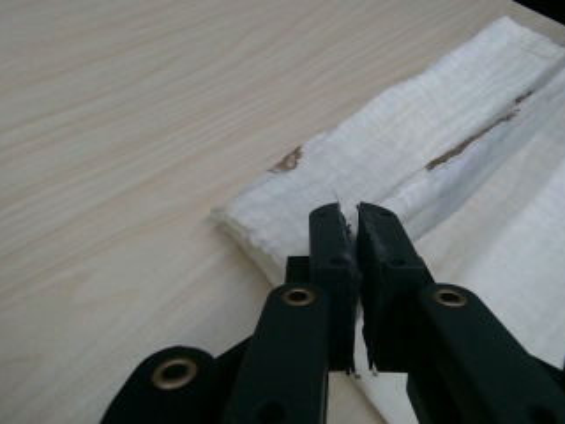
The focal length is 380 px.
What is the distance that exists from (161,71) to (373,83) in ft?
0.477

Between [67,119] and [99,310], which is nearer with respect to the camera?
[99,310]

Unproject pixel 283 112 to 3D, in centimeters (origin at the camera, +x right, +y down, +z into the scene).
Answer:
(0.1, -6.4, 24.6)

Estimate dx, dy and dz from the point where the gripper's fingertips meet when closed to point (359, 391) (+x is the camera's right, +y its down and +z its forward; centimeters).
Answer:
(1.1, 6.4, 3.8)

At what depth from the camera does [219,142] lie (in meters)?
0.229

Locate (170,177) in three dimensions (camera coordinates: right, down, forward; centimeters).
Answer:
(-6.0, -1.9, 21.2)

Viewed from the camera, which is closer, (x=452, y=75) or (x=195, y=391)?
(x=195, y=391)

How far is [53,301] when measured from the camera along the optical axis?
172mm

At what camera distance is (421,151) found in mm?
229

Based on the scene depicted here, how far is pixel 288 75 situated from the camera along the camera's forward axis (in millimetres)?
269

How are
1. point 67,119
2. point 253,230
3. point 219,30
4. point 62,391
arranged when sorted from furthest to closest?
point 219,30, point 67,119, point 253,230, point 62,391

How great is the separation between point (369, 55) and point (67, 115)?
208mm

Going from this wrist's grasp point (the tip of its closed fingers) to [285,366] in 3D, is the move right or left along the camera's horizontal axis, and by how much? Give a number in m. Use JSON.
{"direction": "left", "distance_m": 0.019}

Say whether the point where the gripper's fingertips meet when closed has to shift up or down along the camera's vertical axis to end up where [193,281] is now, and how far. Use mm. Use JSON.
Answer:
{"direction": "down", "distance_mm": 24}

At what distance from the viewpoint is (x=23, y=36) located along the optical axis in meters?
0.282

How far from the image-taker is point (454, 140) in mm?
236

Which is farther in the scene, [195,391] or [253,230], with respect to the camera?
[253,230]

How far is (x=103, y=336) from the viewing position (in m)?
0.163

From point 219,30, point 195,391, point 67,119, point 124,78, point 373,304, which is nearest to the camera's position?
point 195,391

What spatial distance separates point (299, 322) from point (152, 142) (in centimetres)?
18.8

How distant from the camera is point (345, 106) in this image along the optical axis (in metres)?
0.251

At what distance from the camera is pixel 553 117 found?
25.2 centimetres

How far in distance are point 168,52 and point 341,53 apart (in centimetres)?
12.5

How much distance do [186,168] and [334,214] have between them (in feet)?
0.422

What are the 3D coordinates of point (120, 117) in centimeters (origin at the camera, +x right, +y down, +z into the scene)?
(-9.6, -5.7, 23.8)

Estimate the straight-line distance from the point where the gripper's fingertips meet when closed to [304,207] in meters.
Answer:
0.091

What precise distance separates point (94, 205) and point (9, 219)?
0.123 ft
